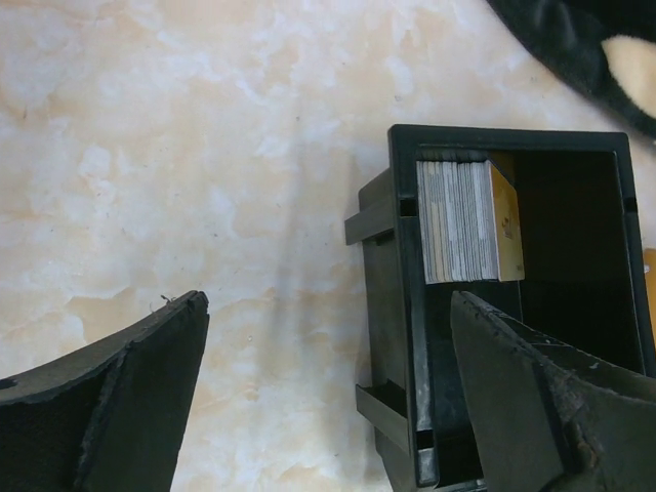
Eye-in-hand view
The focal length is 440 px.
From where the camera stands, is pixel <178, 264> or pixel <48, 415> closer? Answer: pixel <48, 415>
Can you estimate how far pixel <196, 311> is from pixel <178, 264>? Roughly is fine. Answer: 98mm
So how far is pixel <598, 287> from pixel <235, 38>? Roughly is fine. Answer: 232mm
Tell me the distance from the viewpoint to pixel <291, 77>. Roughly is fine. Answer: 253mm
